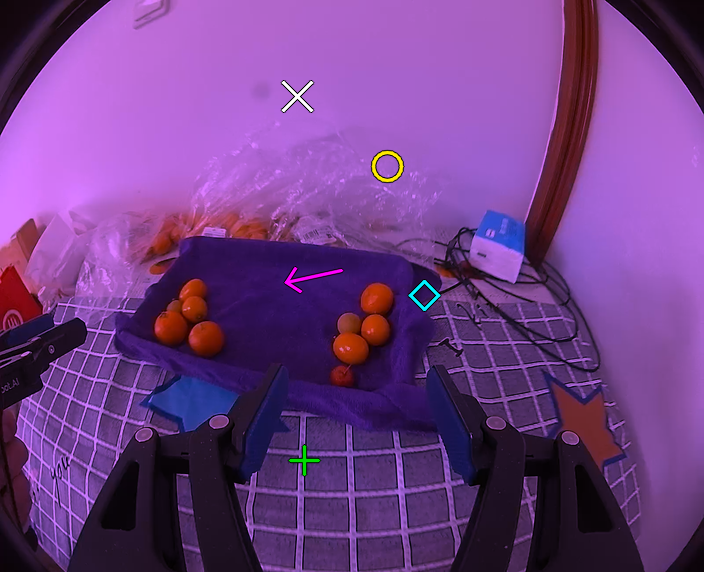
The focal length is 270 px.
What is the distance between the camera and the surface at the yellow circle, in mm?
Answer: It's 364 mm away.
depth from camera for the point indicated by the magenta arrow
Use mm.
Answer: Somewhere near 357 mm.
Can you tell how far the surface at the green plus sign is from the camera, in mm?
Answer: Its depth is about 205 mm.
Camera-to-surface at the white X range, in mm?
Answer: Estimated at 346 mm.
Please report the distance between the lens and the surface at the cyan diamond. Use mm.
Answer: That's 351 mm.
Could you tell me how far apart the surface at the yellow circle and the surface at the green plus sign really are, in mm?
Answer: About 384 mm, straight-line.
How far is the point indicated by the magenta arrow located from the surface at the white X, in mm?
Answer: Close to 310 mm.
